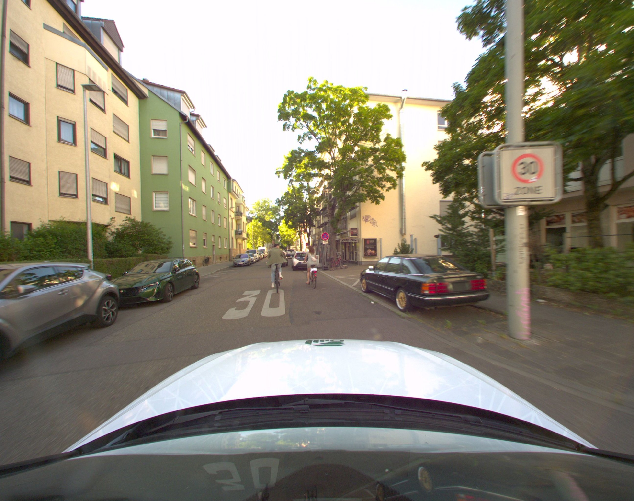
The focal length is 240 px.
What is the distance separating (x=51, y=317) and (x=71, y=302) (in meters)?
0.45

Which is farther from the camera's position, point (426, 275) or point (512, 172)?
point (426, 275)

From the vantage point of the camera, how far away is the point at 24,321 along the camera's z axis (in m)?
3.53

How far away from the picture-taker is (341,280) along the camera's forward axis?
1199 centimetres

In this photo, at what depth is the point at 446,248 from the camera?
10.1 metres

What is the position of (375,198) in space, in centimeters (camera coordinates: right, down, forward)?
(437, -398, 1905)

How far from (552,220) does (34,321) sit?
800 inches

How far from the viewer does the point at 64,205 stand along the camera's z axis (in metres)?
12.1

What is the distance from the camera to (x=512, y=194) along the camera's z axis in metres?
11.2

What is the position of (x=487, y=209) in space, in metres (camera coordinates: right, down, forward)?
(2.97, -0.71, 4.25)

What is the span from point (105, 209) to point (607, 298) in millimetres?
21095

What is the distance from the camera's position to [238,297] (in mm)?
8006

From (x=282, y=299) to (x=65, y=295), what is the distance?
4747mm

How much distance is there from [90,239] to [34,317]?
8.61m

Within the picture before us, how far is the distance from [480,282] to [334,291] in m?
4.80

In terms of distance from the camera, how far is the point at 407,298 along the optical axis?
5652 mm

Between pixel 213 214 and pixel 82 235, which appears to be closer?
pixel 82 235

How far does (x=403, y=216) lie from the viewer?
67.3 feet

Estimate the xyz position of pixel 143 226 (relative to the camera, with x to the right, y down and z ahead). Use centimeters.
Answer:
(-1136, -145, 1517)

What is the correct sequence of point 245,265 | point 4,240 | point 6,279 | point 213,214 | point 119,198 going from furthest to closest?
point 213,214 → point 245,265 → point 119,198 → point 4,240 → point 6,279

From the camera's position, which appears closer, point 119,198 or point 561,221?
point 561,221

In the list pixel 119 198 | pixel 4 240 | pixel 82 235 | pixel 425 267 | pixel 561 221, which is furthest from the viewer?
pixel 119 198

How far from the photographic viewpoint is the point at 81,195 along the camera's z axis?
12.5m
